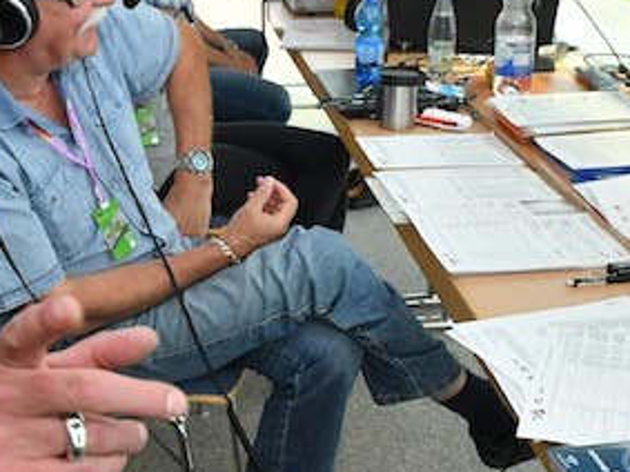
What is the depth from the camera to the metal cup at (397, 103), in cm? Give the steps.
Edges: (400, 67), (400, 132)
Real span parallel to the image plane ≈ 13.1 cm
Span in the image = 132 - 67 = 65 px
Focal length ≈ 1110 px
Depth = focal length · real span / span in the image = 1110 · 13.1 / 65 = 223.7 cm
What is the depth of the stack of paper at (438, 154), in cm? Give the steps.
Edges: (363, 151), (510, 148)
Real span parallel to the image plane ≈ 27.9 cm
Span in the image = √((510 - 363)² + (151 - 148)²) = 147 px
Depth = focal length · real span / span in the image = 1110 · 27.9 / 147 = 210.7 cm
